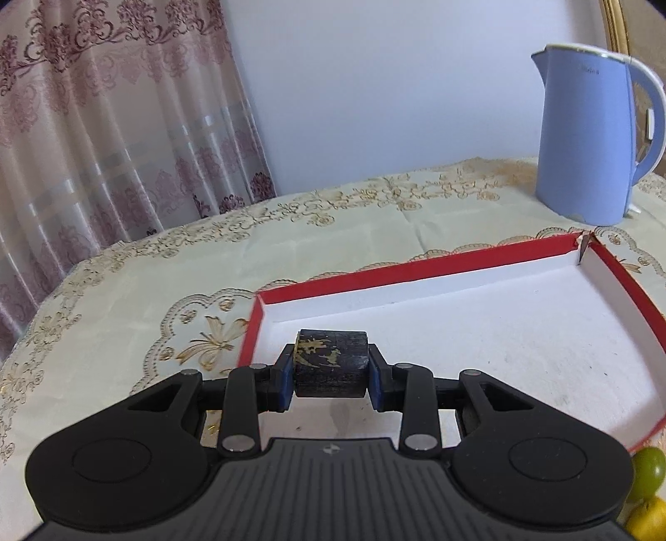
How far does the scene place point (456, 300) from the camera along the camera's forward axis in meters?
0.25

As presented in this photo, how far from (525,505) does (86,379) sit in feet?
1.27

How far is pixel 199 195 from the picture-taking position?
39.99 inches

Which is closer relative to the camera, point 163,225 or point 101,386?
point 101,386

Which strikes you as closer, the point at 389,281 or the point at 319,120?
the point at 389,281

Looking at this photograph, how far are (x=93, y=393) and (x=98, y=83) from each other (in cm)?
80.8

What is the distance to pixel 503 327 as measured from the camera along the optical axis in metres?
0.21

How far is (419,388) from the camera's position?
0.09 meters

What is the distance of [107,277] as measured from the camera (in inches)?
17.03

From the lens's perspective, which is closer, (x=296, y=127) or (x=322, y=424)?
(x=322, y=424)

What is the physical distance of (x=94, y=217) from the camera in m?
0.66

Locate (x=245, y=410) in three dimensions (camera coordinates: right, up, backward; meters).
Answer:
(-0.022, -0.034, -0.072)

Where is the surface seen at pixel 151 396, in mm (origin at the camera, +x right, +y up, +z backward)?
(-53, -35, -76)

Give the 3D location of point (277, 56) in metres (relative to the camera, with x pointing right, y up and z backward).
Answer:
(-0.193, 0.803, -0.920)

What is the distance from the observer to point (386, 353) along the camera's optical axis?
0.22 m

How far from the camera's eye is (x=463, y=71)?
31.29 inches

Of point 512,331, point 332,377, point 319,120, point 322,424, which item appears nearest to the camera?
point 332,377

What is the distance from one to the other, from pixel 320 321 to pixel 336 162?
993mm

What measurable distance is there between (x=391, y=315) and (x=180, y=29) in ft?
3.77

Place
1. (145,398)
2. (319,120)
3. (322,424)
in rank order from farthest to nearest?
(319,120) > (322,424) > (145,398)

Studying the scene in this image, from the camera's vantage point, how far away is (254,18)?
32.61 inches

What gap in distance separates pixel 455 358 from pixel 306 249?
220 millimetres

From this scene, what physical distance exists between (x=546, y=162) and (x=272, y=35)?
1033 mm
